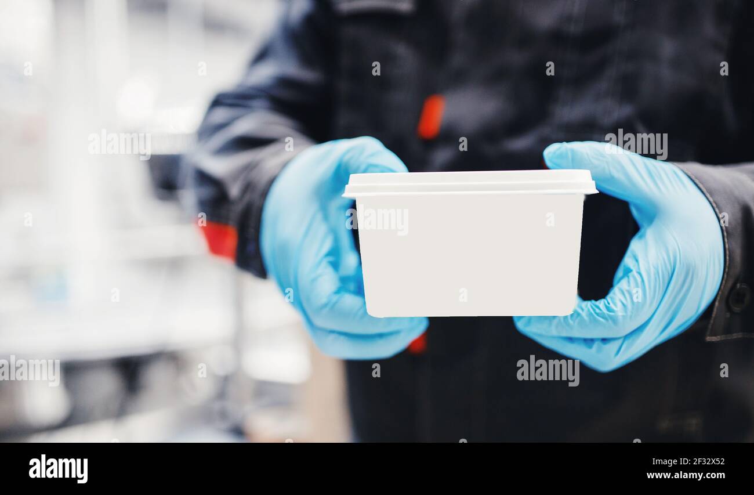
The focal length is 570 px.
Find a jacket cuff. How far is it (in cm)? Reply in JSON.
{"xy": [258, 203], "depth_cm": 42.0}
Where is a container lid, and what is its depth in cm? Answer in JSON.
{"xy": [470, 183], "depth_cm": 31.5}
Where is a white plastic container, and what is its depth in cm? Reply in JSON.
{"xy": [470, 242], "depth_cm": 32.1}
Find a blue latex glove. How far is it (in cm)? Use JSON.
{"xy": [648, 263], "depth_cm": 34.8}
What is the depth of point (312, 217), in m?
0.40
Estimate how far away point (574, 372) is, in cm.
44.7
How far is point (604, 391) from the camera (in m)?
0.45
